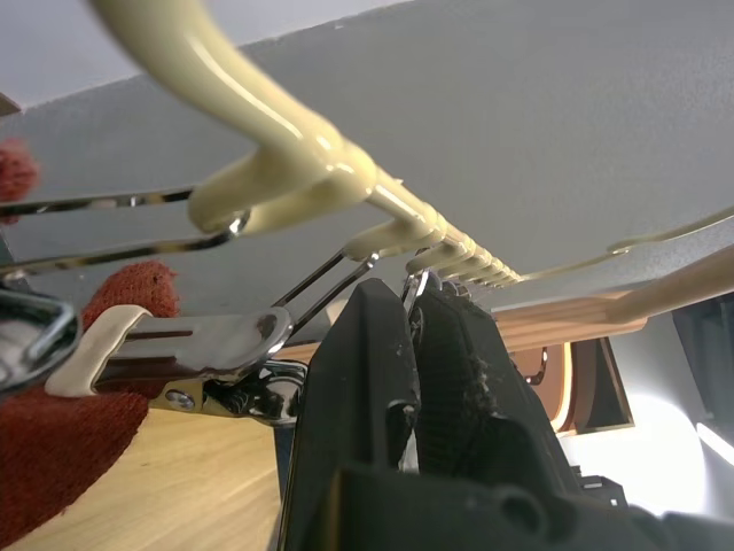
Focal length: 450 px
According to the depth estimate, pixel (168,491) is 35.5 centimeters from the camera.
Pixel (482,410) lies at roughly 6.3 centimeters from the camera.
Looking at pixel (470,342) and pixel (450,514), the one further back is pixel (470,342).
